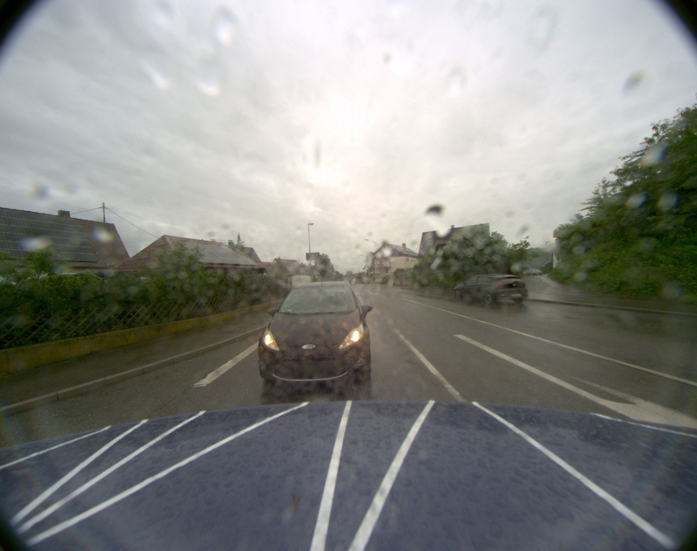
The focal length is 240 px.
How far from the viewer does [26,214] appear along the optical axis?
67.0 ft

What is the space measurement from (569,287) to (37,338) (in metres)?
24.4

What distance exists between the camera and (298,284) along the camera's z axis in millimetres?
36880

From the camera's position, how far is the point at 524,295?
33.4 ft

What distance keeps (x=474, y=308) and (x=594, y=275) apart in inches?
367

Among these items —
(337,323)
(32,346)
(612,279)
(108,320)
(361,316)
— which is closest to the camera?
(337,323)

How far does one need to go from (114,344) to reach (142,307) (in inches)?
40.9

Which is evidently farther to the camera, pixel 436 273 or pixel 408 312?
pixel 436 273

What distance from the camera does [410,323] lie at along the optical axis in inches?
327

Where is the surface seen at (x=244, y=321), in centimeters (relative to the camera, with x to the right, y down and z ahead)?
(-420, 171, 970)

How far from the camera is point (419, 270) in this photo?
30.8m

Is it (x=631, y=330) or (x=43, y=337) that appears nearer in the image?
(x=43, y=337)

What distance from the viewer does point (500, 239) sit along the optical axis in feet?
65.6

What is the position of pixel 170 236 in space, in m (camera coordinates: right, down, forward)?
(-13.14, -3.04, 17.91)

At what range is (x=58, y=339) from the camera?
16.3 feet

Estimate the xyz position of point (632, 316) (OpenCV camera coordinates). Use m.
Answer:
(9.52, 1.29, 8.26)

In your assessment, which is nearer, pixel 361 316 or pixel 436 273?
pixel 361 316

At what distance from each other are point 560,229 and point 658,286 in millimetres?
18427

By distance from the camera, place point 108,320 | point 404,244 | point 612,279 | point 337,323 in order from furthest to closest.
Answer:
point 404,244
point 612,279
point 108,320
point 337,323

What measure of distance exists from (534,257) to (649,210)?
2996cm

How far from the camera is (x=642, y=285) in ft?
35.2

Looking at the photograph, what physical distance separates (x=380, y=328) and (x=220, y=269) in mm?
13428

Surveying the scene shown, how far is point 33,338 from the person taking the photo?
4.67 metres
